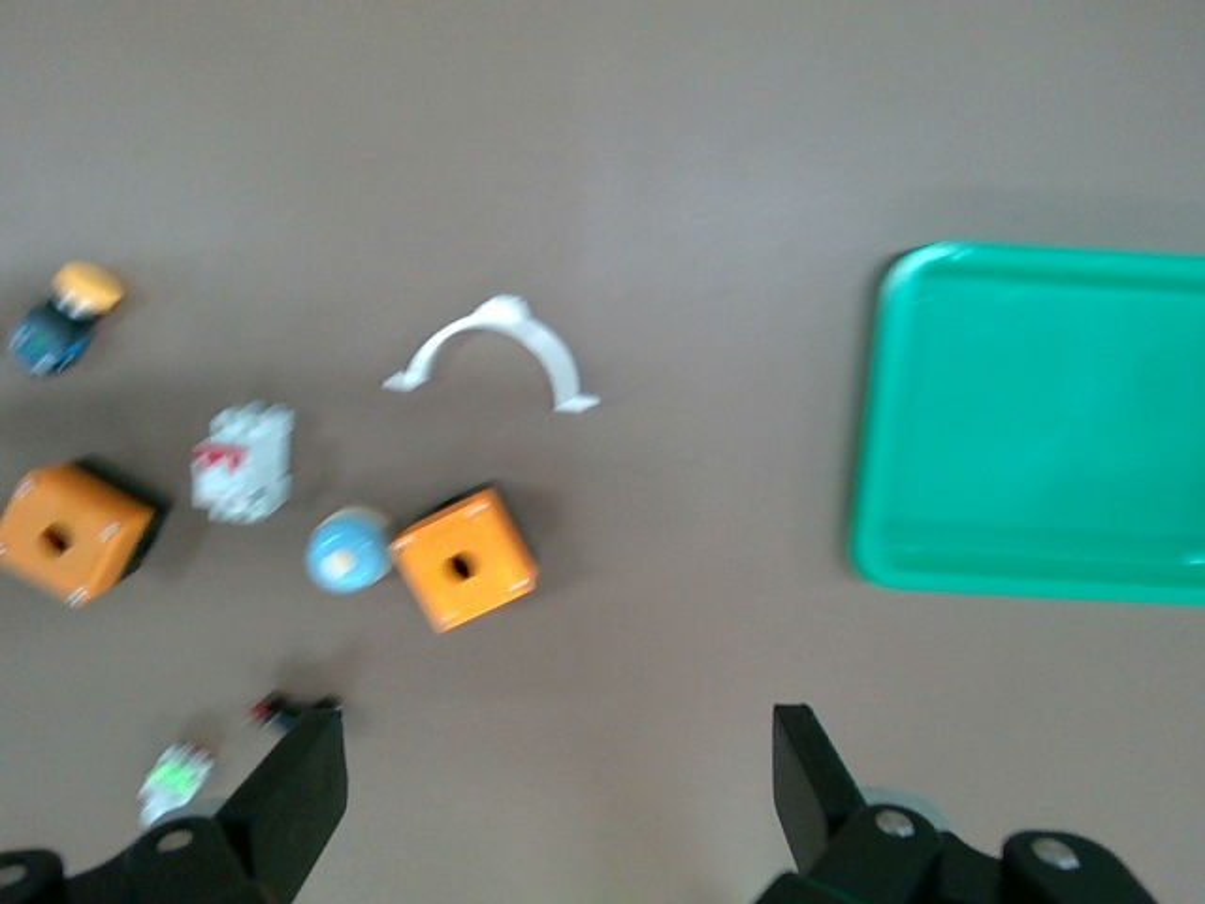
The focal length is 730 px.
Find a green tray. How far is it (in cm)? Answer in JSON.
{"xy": [1036, 428], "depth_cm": 56.8}
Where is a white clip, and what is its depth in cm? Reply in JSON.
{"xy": [503, 315], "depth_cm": 54.2}
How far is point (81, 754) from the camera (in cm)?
63.9
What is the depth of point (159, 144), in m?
0.529
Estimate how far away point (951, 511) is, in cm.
58.3
